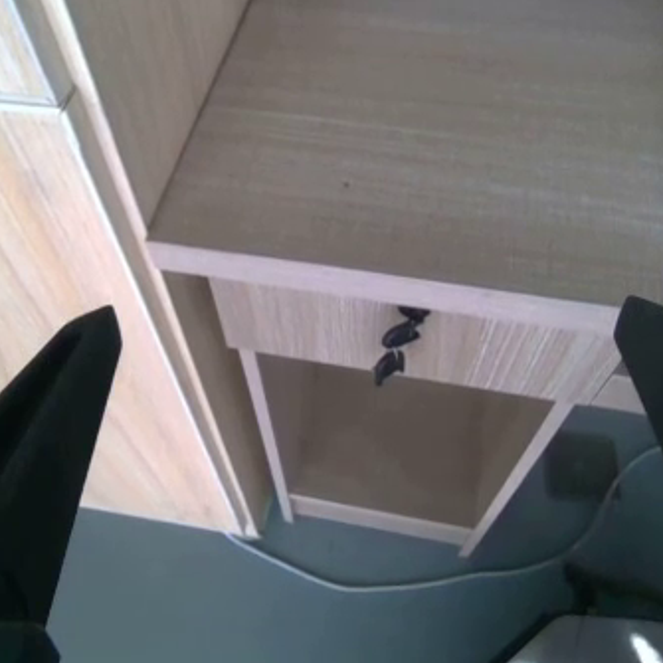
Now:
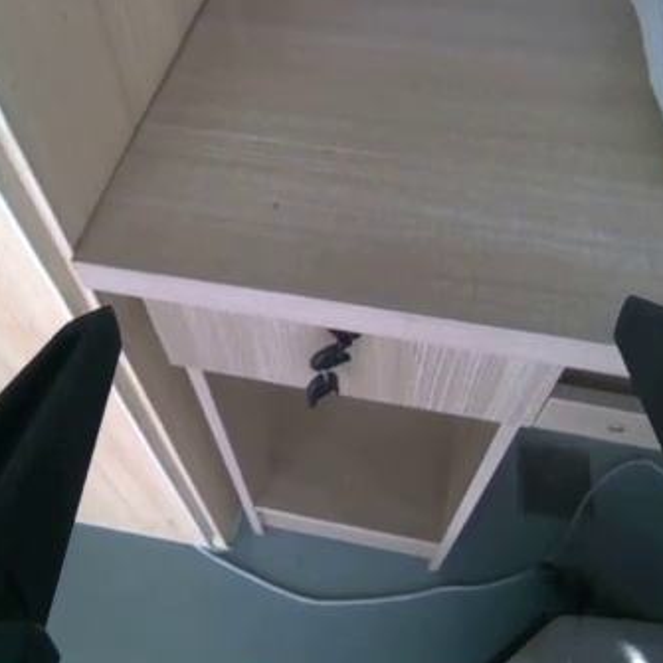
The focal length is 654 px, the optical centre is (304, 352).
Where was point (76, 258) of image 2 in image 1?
[149, 238]
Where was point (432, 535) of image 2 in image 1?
[466, 520]
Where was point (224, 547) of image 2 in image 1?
[255, 535]
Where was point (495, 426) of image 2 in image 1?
[550, 405]
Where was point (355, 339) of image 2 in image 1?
[425, 316]
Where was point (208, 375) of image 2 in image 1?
[261, 357]
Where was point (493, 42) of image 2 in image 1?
[547, 24]
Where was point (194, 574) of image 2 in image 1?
[223, 562]
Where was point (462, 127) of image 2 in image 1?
[523, 107]
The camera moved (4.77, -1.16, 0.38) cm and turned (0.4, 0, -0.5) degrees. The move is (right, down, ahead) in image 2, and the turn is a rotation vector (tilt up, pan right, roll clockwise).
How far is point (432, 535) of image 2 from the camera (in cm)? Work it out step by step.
Match in image 1: (466, 520)
Lens distortion: small
Without the rotation = (466, 520) rotated by (-0.4, 0, 0.5) degrees = (465, 526)
Disparity in x = 465 - 432 = 33 px
Pixels from centre = 465 - 304 = 161 px
Depth = (focal length * move right - pixels from centre * move ahead) / disparity = (654 * 4.77 - 161 * 0.38) / 33 = (3119.58 - 61.18) / 33 = 3058.4 / 33 = 92.7 cm
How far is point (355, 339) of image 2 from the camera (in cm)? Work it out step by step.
Match in image 1: (425, 316)
Lens distortion: small
Without the rotation = (425, 316) rotated by (-0.4, 0, 0.5) degrees = (425, 322)
Disparity in x = 425 - 355 = 70 px
Pixels from centre = 425 - 304 = 121 px
Depth = (focal length * move right - pixels from centre * move ahead) / disparity = (654 * 4.77 - 121 * 0.38) / 70 = (3119.58 - 45.98) / 70 = 3073.6 / 70 = 43.9 cm
